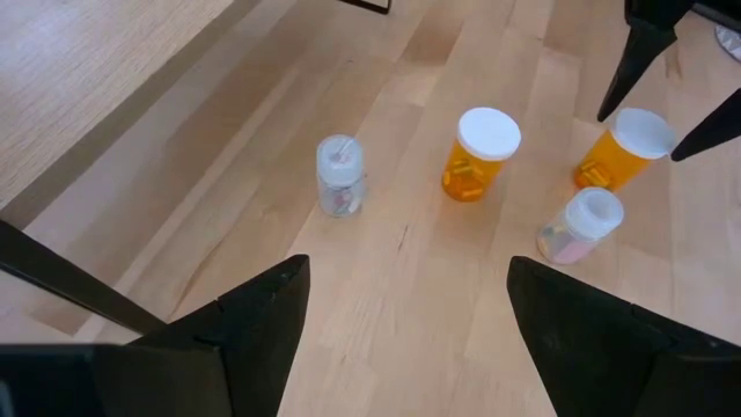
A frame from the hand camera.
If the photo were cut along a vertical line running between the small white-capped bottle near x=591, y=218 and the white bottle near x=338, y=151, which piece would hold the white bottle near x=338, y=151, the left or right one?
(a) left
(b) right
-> a
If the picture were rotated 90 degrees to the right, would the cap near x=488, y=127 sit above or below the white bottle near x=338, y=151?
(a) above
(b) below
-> b
